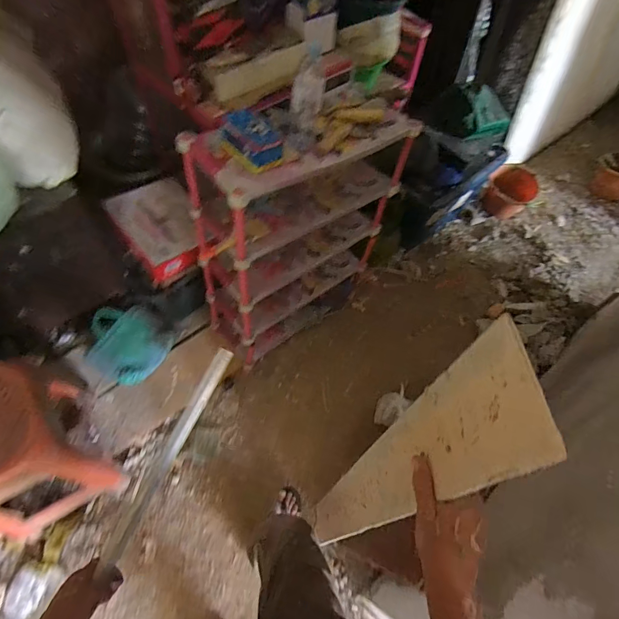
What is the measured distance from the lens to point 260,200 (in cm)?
114.0

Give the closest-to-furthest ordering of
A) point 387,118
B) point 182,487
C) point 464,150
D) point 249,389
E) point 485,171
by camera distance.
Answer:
point 387,118 < point 182,487 < point 249,389 < point 464,150 < point 485,171

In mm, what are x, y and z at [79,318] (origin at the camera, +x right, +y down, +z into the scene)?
(-978, 37, 1620)

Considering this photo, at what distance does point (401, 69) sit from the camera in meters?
1.616

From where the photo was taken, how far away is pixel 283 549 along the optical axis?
2.656 ft

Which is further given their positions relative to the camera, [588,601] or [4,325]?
[4,325]

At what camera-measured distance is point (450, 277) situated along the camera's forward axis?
2.082 metres

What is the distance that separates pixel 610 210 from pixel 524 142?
620 millimetres

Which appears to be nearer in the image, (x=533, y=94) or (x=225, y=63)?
(x=225, y=63)

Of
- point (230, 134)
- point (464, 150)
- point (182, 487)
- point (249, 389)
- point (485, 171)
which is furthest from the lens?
point (485, 171)

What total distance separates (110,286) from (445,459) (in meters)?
1.615

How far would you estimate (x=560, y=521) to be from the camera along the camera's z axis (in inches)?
24.87

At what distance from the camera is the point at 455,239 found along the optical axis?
210.4cm

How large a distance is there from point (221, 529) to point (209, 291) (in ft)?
2.700

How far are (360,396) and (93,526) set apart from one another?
1043 mm

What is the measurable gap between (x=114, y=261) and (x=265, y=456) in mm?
1022

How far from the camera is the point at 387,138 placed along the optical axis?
1065 millimetres

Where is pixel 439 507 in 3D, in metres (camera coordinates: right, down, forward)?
(0.145, 0.221, 0.425)

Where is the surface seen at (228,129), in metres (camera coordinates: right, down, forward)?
(-0.192, -0.428, 0.908)

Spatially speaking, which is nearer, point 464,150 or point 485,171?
point 464,150

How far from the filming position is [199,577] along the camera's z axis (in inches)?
47.55

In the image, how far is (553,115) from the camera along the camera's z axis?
231.5 centimetres

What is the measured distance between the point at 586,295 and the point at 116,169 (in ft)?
7.265
